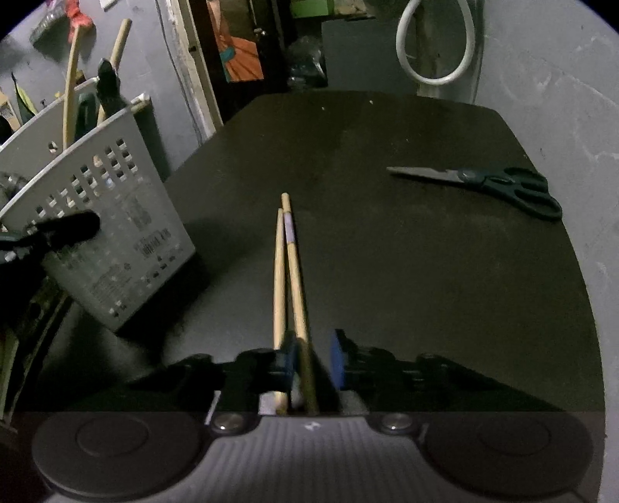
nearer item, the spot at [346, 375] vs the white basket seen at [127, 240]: the spot at [346, 375]
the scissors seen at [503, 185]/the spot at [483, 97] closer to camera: the scissors seen at [503, 185]
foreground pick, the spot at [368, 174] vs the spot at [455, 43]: the spot at [368, 174]
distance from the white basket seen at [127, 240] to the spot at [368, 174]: 23.3 cm
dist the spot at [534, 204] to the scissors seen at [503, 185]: 4.2 cm
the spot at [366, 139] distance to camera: 33.3 cm
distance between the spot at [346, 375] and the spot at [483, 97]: 68.2 cm
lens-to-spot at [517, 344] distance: 15.1 cm
